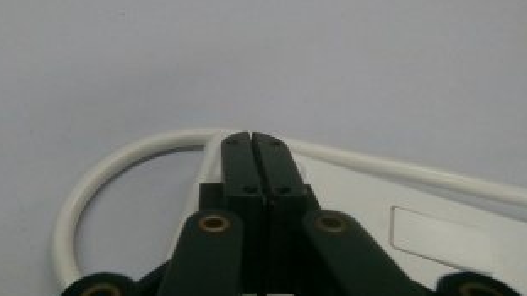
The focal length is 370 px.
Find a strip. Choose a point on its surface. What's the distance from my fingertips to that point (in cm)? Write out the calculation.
Where the fingertips would meet: pixel (244, 168), depth: about 11.4 cm
Strip: pixel (445, 237), depth: about 11.1 cm
Forward = object depth - fingertip depth = 11.1 - 11.4 = -0.3 cm
Right of the fingertips: about 6.1 cm
Down from the fingertips: about 2.1 cm
Straight-line distance = sqrt(forward^2 + right^2 + down^2) = sqrt((-0.3)^2 + 6.1^2 + 2.1^2) = 6.5 cm
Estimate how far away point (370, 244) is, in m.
0.066
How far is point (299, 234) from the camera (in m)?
0.072
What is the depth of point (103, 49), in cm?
17.5
